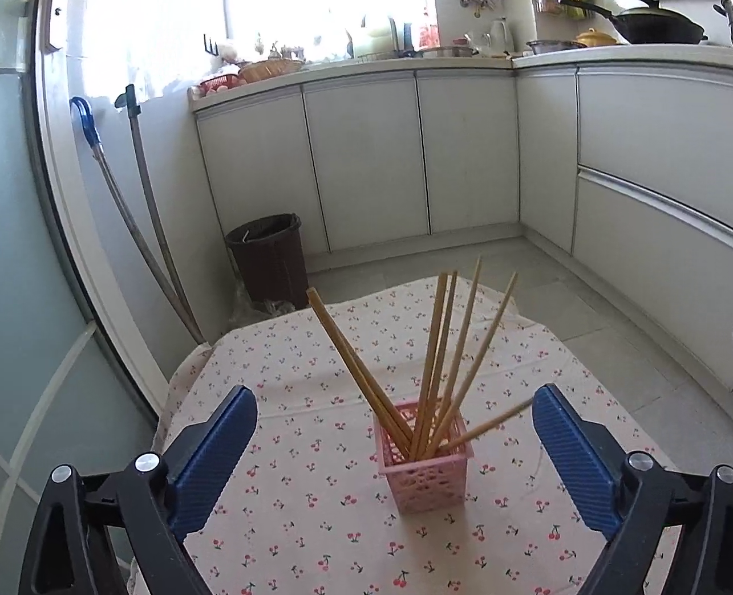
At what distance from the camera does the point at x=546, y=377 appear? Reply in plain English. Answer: About 42.6 centimeters.
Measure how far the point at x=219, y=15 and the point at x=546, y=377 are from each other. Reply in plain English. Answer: Estimated: 202.6 centimeters.
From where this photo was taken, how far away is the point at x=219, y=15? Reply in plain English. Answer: 124.5 centimeters, roughly.
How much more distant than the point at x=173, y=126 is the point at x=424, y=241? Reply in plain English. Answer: The gap is 51.5 centimeters.
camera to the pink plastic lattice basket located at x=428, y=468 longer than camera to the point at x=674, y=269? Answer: no
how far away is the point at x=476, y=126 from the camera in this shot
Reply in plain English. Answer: 117.0 centimeters, roughly.
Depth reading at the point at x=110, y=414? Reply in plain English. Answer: About 37.0 centimeters.
